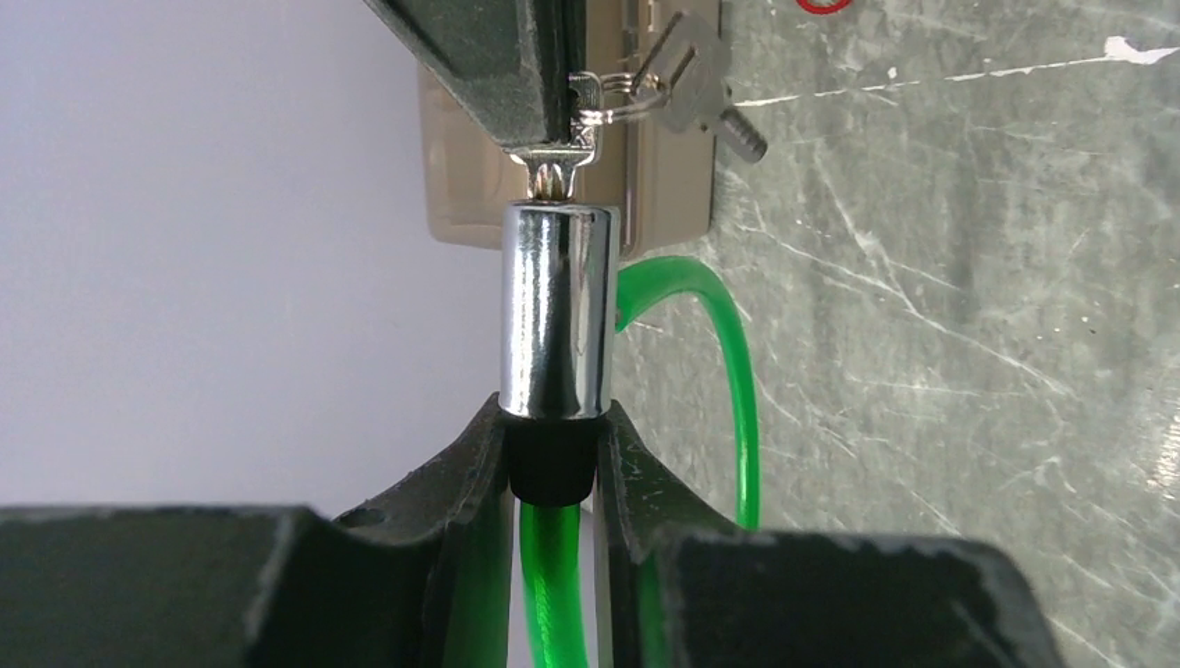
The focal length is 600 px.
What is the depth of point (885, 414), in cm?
47.5
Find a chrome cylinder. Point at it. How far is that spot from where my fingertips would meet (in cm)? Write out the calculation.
Where the fingertips would meet: pixel (563, 408), depth ≈ 14.9 cm
Chrome cylinder: pixel (558, 233), depth ≈ 10.1 cm
Forward = object depth - fingertip depth = 10.1 - 14.9 = -4.8 cm
Right of the fingertips ≈ 0.1 cm
Down from the fingertips ≈ -3.5 cm
Straight-line distance = √(forward² + right² + down²) = √((-4.8)² + 0.1² + (-3.5)²) = 5.9 cm
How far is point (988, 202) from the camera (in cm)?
39.5
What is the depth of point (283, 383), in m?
0.650
